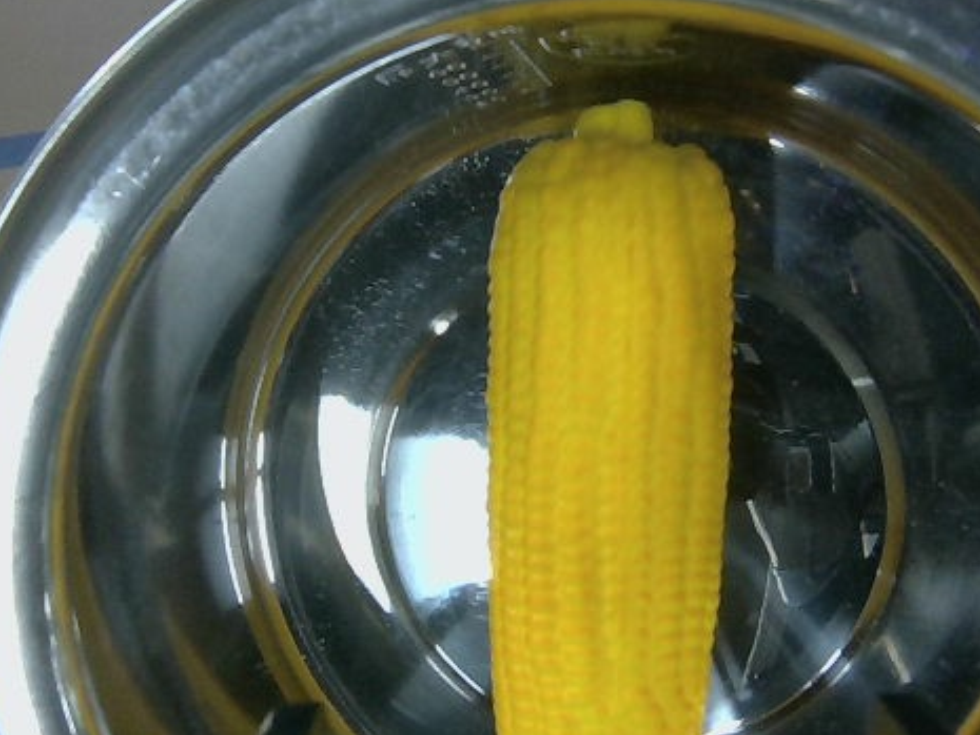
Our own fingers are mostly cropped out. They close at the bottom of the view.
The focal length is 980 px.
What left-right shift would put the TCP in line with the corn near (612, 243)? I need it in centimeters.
Right by 0.5 centimeters
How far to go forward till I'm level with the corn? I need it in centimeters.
3.0 centimeters
